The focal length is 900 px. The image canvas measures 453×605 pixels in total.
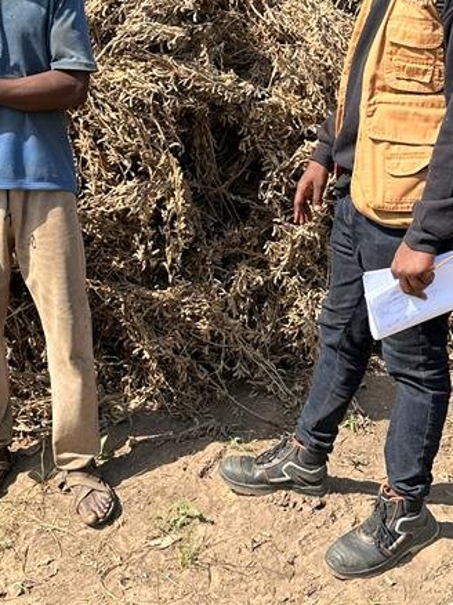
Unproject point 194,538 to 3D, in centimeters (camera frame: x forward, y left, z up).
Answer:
(311, 11, -78)

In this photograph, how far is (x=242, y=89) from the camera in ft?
12.9

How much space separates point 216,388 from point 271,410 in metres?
0.25

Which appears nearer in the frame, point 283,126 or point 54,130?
point 54,130

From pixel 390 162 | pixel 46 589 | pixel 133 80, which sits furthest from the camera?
pixel 133 80

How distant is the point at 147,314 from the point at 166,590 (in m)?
1.24

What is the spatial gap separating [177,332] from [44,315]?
0.86m

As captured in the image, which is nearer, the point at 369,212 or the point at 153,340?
the point at 369,212

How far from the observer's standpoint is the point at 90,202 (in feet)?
11.7

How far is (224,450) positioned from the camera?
354cm

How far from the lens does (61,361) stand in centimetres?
311

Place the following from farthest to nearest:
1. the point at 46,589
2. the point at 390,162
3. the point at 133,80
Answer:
the point at 133,80 > the point at 46,589 > the point at 390,162

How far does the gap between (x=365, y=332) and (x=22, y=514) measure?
1371 millimetres

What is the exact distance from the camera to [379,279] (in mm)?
2498

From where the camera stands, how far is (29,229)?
2.93 meters

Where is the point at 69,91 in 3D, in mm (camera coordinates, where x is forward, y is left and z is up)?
(2717, 480, 646)

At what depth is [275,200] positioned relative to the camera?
414 centimetres

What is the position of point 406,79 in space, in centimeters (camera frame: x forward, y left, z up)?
(238, -48, 60)

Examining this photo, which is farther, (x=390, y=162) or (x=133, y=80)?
(x=133, y=80)

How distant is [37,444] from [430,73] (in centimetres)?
211

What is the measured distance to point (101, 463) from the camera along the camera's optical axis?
11.6 feet

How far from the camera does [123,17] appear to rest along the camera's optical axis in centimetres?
381

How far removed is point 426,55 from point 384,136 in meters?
0.24
